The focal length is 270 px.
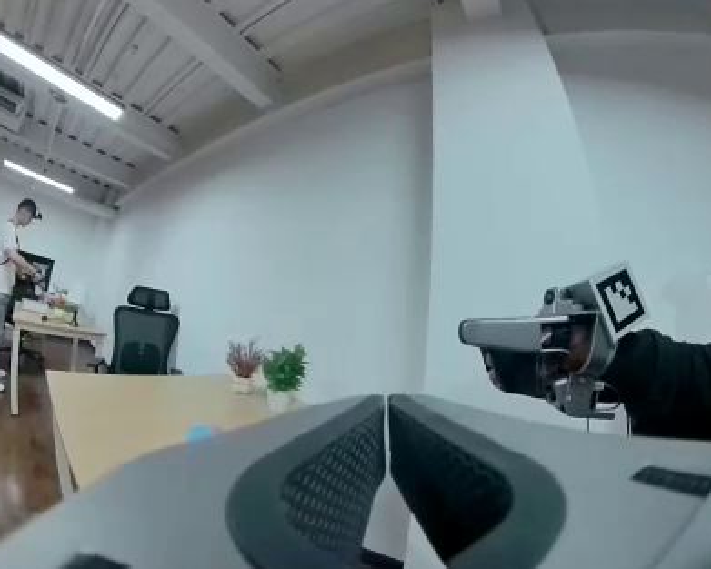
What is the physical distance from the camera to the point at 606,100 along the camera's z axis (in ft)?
3.227

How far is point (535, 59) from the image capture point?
966 mm

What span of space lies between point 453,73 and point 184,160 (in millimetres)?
3733

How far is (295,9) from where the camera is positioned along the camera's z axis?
5.473 feet

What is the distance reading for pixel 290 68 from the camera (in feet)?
7.573

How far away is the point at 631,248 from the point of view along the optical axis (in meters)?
0.917

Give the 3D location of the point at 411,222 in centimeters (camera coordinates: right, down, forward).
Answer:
(32.7, -36.2, 154.3)

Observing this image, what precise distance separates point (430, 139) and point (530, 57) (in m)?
0.767

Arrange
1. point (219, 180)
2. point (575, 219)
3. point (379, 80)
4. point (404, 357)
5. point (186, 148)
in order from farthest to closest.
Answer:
point (186, 148), point (219, 180), point (379, 80), point (404, 357), point (575, 219)

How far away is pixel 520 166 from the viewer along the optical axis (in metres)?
0.965

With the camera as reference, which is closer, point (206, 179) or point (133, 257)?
point (206, 179)

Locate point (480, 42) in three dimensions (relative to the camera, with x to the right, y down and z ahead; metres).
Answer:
(0.704, -1.422, 1.145)

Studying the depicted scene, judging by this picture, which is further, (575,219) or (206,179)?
(206,179)

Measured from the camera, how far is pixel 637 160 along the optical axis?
90.1 centimetres

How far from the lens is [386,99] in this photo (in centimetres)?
179.5

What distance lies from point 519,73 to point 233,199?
259.0 cm

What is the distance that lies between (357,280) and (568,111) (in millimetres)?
1451

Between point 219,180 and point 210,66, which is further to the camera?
point 219,180

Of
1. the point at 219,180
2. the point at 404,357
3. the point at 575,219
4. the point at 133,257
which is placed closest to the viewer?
the point at 575,219

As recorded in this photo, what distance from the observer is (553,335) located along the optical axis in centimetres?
22.0

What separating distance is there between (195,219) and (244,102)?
1.463m

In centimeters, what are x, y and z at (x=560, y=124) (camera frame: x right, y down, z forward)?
(89.1, -69.8, 88.0)

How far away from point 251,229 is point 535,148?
217.2 cm
